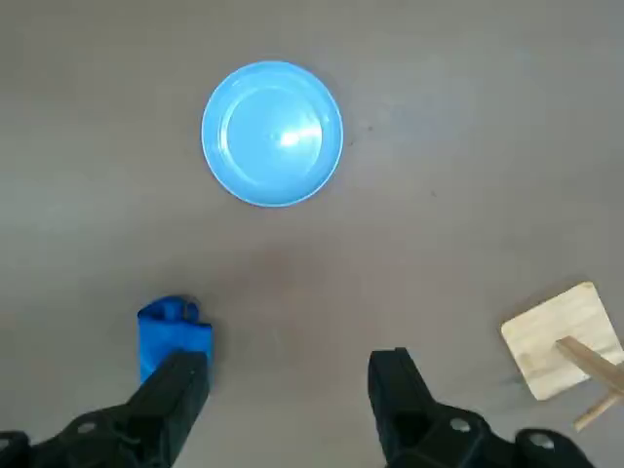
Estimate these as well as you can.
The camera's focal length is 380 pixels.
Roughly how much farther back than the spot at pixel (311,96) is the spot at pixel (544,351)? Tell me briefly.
By about 82mm.

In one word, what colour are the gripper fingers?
Black

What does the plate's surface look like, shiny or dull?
It is smooth and shiny, with a bright reflection of light.

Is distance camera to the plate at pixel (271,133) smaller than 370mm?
No

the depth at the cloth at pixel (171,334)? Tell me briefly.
565mm or so.

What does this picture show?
A round plate, a soft fabric-like item and a square wooden piece with rods attached lie on a plain surface, with two dark gripper fingers at the bottom edge.

